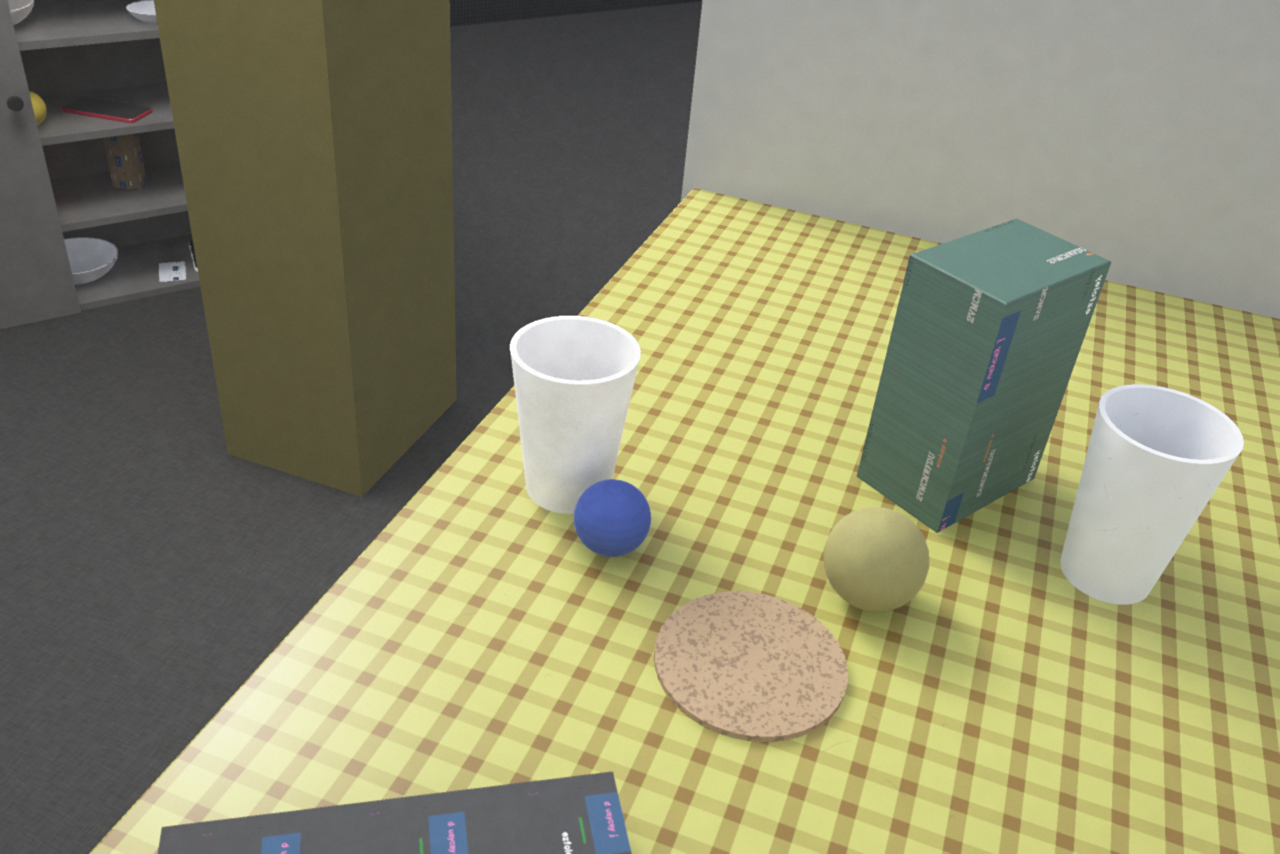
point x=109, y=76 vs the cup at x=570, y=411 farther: point x=109, y=76
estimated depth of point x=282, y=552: 176.9 cm
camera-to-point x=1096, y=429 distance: 59.0 cm
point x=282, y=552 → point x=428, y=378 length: 41.7 cm
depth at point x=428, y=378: 201.0 cm
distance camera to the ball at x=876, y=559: 56.9 cm
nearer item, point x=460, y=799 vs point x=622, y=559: point x=460, y=799
